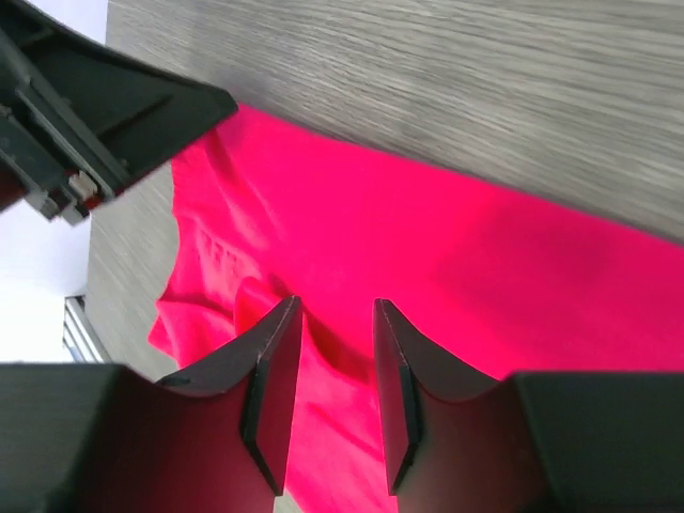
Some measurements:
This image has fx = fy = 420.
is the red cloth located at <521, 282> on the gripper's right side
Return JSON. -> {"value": true}
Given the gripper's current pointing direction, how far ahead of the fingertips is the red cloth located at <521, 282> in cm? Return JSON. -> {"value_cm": 1.1}
